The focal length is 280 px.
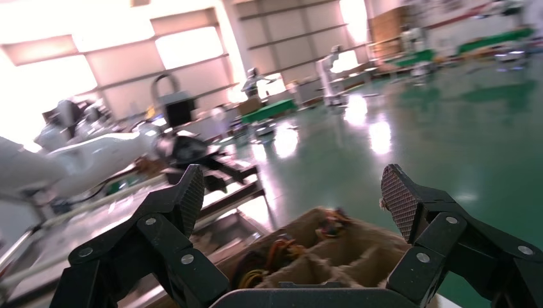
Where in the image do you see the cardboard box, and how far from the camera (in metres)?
(333, 250), 0.528 metres

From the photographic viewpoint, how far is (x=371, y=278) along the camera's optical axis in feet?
1.496

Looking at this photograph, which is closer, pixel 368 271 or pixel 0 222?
pixel 368 271

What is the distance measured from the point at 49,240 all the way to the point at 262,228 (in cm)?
108.7

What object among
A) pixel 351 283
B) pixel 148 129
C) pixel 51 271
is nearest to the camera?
pixel 351 283

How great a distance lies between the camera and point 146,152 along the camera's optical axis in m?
0.633

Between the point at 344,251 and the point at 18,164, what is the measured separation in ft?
2.008

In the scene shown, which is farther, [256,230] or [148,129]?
[256,230]

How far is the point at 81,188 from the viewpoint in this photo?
59.7 centimetres

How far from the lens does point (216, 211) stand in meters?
1.240

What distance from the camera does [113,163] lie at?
1.990 feet

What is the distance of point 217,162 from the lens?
43.8 cm

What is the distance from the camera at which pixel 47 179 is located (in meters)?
0.539

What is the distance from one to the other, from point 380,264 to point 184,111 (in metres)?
0.411

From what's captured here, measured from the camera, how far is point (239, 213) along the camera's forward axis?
6.619 feet

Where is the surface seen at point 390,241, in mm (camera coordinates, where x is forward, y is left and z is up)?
(447, -188, -136)

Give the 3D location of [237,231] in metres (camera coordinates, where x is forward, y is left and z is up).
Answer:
(1.773, 0.229, -0.475)

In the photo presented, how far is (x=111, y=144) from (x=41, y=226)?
1.411 meters
